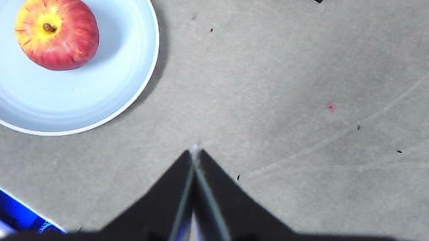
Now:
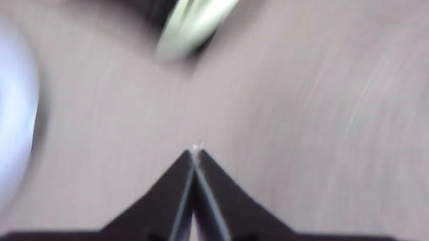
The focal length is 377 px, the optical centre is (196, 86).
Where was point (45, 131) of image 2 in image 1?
[167, 54]
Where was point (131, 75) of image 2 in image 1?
[253, 1]
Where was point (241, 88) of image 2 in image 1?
[376, 24]
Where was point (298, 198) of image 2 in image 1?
out of view
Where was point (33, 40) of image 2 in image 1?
out of view
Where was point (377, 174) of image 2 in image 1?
out of view
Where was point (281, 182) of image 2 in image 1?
[410, 134]
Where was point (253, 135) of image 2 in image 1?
[384, 78]
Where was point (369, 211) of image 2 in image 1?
out of view
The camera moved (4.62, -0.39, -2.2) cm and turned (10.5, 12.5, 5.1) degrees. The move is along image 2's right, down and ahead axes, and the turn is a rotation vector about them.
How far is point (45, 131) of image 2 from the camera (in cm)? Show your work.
Match in image 1: (167, 54)
Lens distortion: small
Without the rotation = (167, 54) rotated by (-10.5, -12.5, -5.1) degrees = (81, 130)
Parallax in x = 81 - 45 = 36 px
Pixels from centre = 81 - 196 = -115 px
Depth = (focal length * move right - pixels from centre * move ahead) / parallax = (377 * 4.62 - (-115) * (-2.2)) / 36 = (1741.74 - 253) / 36 = 1488.74 / 36 = 41.4 cm
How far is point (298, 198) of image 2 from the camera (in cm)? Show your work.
Match in image 1: out of view, so can't triangulate
Depth by eye ≈ 48.0 cm
